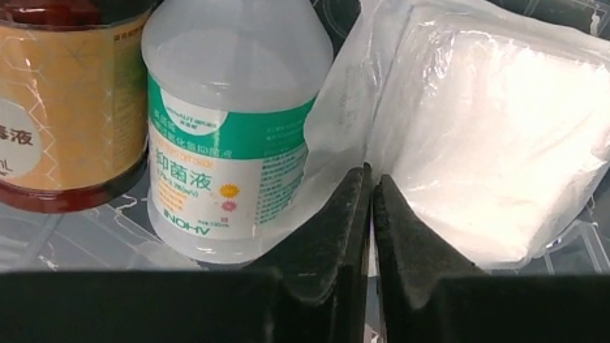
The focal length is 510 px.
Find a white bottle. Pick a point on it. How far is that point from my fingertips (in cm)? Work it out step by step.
Where the fingertips would meet: pixel (371, 176), depth ≈ 14.9 cm
White bottle: pixel (237, 48), depth ≈ 11.2 cm
Ahead = object depth - fingertip depth = 11.2 - 14.9 = -3.7 cm
Right of the fingertips ≈ -2.9 cm
Down from the fingertips ≈ -3.3 cm
Straight-line distance = √(ahead² + right² + down²) = √((-3.7)² + (-2.9)² + (-3.3)²) = 5.7 cm
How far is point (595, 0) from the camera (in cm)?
14.5
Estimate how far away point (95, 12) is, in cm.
11.0
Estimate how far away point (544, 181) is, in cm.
15.9
